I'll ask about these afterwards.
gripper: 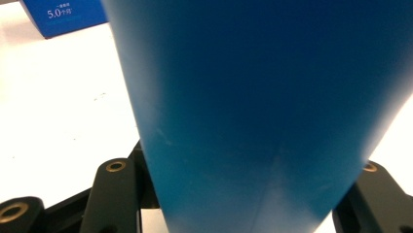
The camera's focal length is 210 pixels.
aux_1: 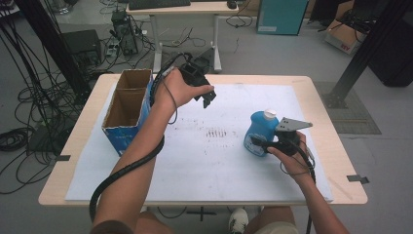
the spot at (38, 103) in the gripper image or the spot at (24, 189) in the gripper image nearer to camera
The spot at (24, 189) in the gripper image.

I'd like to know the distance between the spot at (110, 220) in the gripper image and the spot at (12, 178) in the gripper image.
162 millimeters.

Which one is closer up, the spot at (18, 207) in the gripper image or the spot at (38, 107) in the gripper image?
The spot at (18, 207) in the gripper image.

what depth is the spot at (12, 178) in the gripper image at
159 millimeters.

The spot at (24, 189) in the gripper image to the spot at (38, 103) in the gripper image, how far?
103 millimeters.

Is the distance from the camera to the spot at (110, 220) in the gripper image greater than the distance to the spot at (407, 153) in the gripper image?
No.

